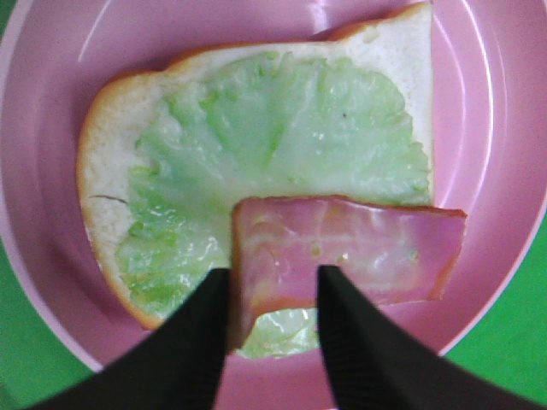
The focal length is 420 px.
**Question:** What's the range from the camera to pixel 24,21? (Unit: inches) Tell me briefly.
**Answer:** From where the picture was taken, pixel 24,21 is about 4.4 inches away.

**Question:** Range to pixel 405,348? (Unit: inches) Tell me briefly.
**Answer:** The depth of pixel 405,348 is 3.0 inches.

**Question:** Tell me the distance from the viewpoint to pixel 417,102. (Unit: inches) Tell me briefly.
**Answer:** The distance from the camera to pixel 417,102 is 6.3 inches.

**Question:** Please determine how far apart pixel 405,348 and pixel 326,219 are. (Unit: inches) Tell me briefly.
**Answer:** The distance of pixel 405,348 from pixel 326,219 is about 2.4 inches.

